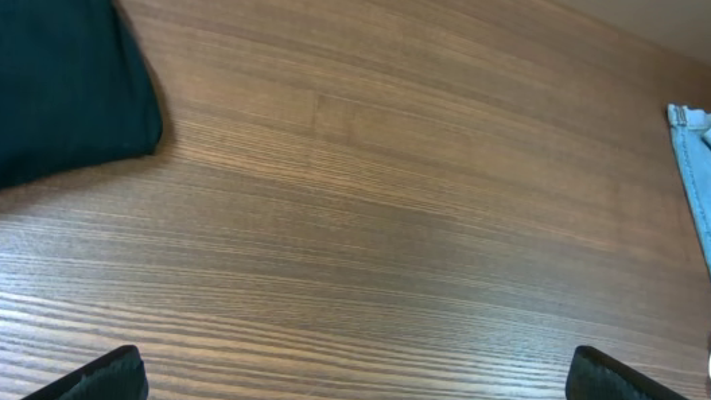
Along the viewing direction, how far away is the surface at x=630, y=100? Report lengths in cm. Answer: 60.5 cm
distance camera the surface at x=275, y=314
Report lengths in cm. Answer: 32.7 cm
Tell me how far into the scene the surface at x=22, y=249 sits, measured from the camera. Report lengths in cm. Answer: 28.8 cm
Tell me how far it is between the surface at x=138, y=280 and the surface at x=330, y=70. Report lengths in cm. Answer: 26.3 cm
Determine whether the surface at x=667, y=74 or the surface at x=591, y=206 is closer to the camera. Answer: the surface at x=591, y=206
